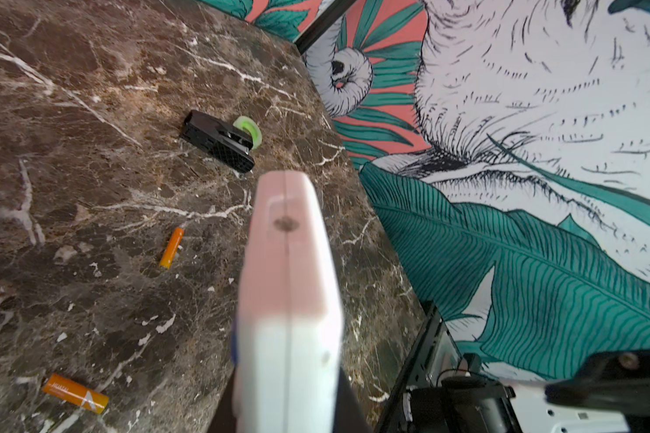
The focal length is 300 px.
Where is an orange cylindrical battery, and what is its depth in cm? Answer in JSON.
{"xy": [61, 387], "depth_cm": 20.3}
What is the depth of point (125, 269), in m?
0.27
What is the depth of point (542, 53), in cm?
55.8
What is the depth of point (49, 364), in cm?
21.0
